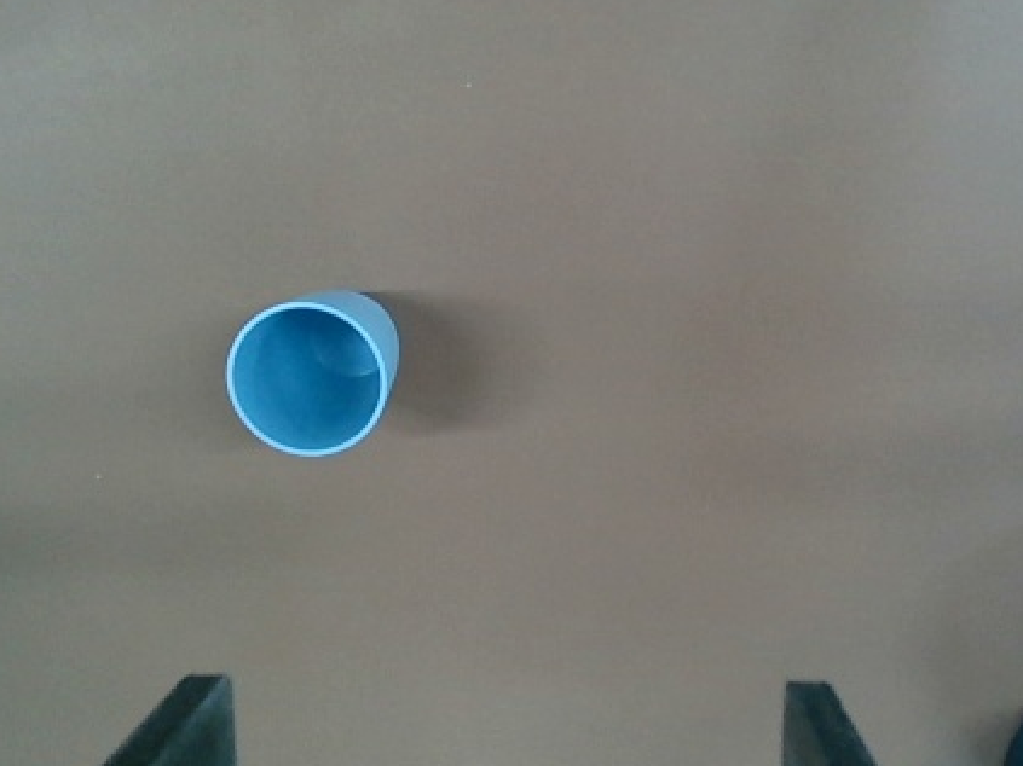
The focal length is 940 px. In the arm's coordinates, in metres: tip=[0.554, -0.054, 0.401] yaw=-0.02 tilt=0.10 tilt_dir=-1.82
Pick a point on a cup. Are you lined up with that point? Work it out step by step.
Cup: pixel (313, 361)
Where the gripper would land: (568, 323)
Error right in the image ≈ -0.150 m
Error up in the image ≈ -0.019 m
Image right, in the arm's axes = (cos(yaw), sin(yaw)) = (cos(-0.02), sin(-0.02)) = (1.000, -0.020)
Image up, in the arm's axes = (-sin(yaw), cos(yaw)) = (0.020, 1.000)
Move = error right · image right + error up · image up = -0.150 · (1.000, -0.020) + (-0.019) · (0.020, 1.000) = (-0.150, -0.016) m
Goal = tip + move = (0.554, -0.054) + (-0.150, -0.016) = (0.404, -0.070) m
Distance to move = √((-0.150)² + (-0.016)²) = 0.151 m
Lined up (within 0.02 m)? 0.151 ≥ 0.02, so no
